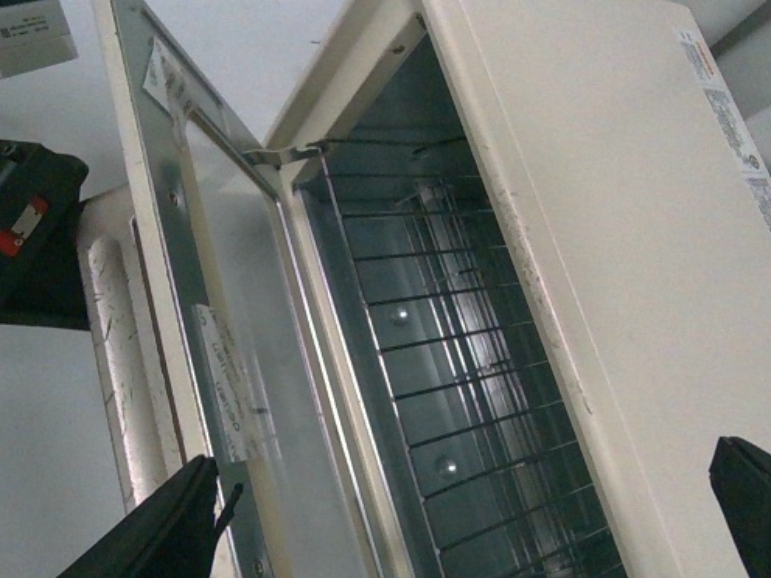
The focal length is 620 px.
The along-axis distance from the fingertips to the rack at (468,392) works out to 232 mm.
The lateral move that lines the hand up with the rack at (468,392) is 39 mm right.
